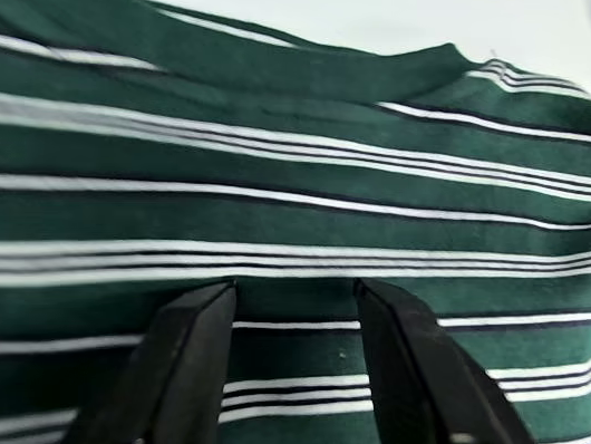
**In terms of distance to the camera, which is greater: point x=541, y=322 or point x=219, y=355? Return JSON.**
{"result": "point x=541, y=322"}

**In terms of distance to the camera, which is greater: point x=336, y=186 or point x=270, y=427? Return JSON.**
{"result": "point x=336, y=186"}

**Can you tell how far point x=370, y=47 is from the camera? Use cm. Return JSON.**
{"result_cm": 13.4}

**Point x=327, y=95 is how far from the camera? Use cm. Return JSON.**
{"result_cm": 12.2}

